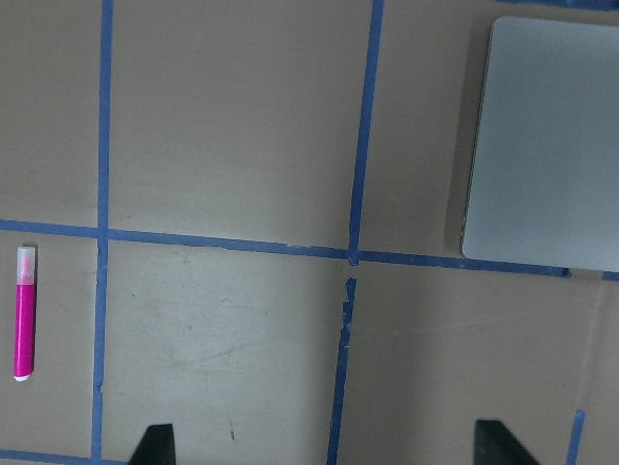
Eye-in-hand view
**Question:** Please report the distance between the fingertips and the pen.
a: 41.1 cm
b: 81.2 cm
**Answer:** a

